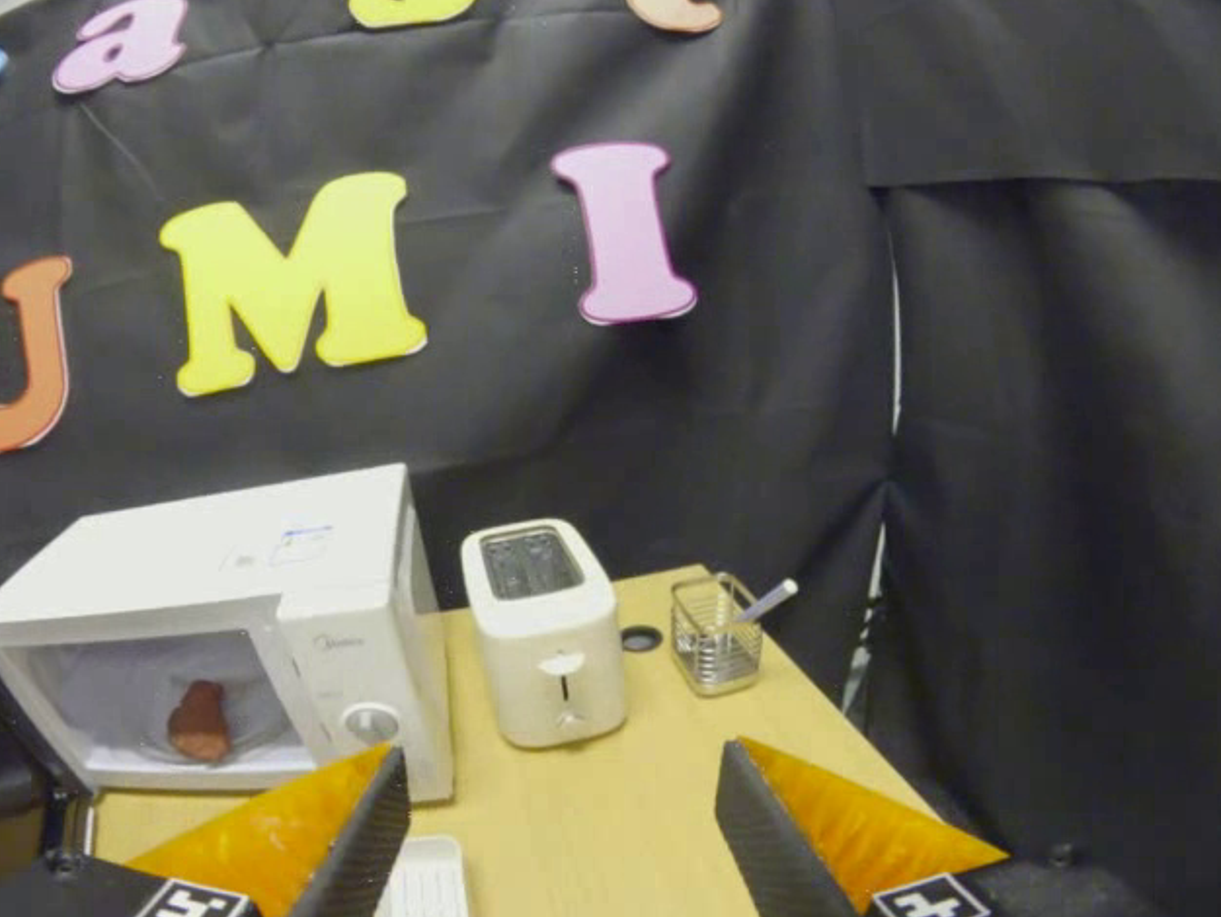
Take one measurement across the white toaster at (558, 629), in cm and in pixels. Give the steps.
Actual size ≈ 11.9 cm
Opposite edges: (478, 646), (618, 618)
Size in the image = √((618 − 478)² + (646 − 618)²) = 143 px
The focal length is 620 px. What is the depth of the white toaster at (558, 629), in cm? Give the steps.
Depth = focal length × actual size / size in the image = 620 × 11.9 / 143 = 51.6 cm
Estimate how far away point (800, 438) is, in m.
0.932
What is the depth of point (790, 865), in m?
0.084
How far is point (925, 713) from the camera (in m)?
1.010
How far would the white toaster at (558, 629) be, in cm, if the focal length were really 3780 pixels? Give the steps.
Depth = focal length × actual size / size in the image = 3780 × 11.9 / 143 = 314.6 cm
